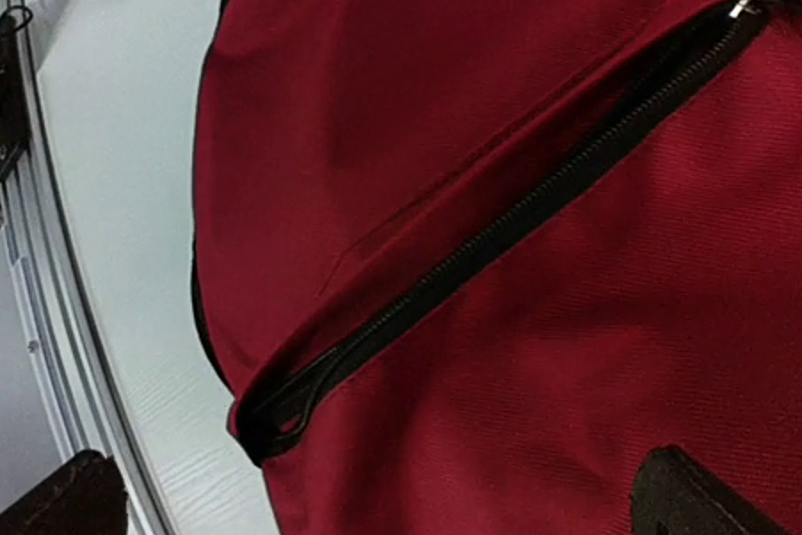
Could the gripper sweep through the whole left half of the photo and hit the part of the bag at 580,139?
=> No
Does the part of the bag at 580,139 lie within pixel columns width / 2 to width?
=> Yes
